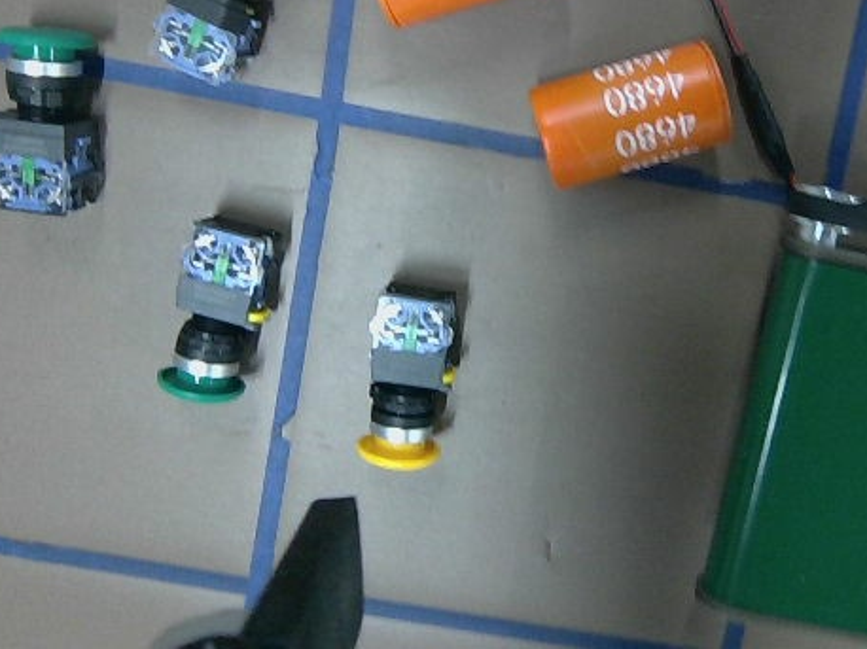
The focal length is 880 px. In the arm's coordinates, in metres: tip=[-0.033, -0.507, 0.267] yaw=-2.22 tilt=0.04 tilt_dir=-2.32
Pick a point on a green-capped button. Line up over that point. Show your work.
Green-capped button: at (52, 44)
Spot straight below the gripper: (558, 254)
Gap right in the image ≈ -0.212 m
Gap up in the image ≈ 0.102 m
Image right, in the arm's axes = (cos(yaw), sin(yaw)) = (cos(-2.22), sin(-2.22)) = (-0.605, -0.797)
Image up, in the arm's axes = (-sin(yaw), cos(yaw)) = (0.797, -0.605)
Move = gap right × image right + gap up × image up = -0.212 × (-0.605, -0.797) + 0.102 × (0.797, -0.605) = (0.210, 0.107) m
Goal = tip + move = (-0.033, -0.507) + (0.210, 0.107) = (0.177, -0.400) m
Length of the move = √(0.210² + 0.107²) = 0.236 m
Already lined up (within 0.02 m)? 0.236 ≥ 0.02, so no
